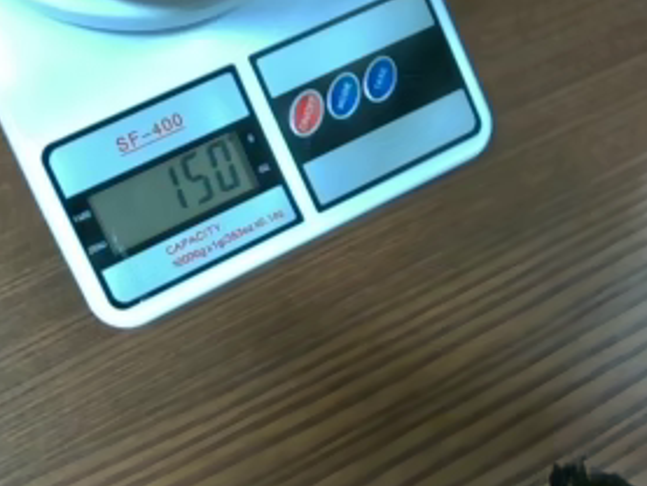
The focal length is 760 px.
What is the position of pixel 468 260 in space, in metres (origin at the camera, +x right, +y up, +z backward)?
(0.051, -0.006, -0.284)

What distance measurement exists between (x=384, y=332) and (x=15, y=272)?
12.8 cm

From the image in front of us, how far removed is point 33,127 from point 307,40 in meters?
0.092

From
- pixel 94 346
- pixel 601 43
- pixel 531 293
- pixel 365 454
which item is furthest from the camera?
pixel 601 43

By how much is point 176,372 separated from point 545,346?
0.444ft

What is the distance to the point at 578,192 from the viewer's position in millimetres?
301

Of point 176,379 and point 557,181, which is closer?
point 176,379

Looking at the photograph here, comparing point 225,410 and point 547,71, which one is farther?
point 547,71

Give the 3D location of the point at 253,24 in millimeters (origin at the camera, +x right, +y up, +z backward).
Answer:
(-23, 71, -244)

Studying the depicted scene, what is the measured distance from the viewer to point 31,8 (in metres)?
0.217

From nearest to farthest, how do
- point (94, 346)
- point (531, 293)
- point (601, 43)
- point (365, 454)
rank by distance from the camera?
point (94, 346)
point (365, 454)
point (531, 293)
point (601, 43)

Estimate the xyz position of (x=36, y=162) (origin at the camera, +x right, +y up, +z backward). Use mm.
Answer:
(-87, 24, -221)

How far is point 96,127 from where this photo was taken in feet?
0.743

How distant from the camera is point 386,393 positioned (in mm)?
270

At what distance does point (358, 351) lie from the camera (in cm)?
26.8

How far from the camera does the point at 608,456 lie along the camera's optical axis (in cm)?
29.3

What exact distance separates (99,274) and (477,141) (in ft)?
0.449

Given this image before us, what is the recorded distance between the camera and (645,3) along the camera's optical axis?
320 mm

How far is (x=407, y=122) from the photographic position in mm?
263

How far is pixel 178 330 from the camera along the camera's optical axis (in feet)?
0.819

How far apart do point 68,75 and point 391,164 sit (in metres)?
0.109

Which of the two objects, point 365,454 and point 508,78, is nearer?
point 365,454
